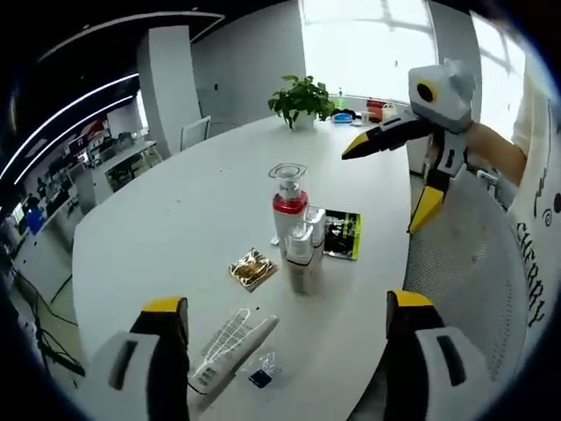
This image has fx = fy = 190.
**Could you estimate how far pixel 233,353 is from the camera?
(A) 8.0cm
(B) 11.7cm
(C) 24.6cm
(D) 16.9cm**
D

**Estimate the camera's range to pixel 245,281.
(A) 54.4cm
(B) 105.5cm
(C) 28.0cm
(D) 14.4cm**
C

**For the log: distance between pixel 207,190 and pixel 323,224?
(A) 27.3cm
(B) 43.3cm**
B

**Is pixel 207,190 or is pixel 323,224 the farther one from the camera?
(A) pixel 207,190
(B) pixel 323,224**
A

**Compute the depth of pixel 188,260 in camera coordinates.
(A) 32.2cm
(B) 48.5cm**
A

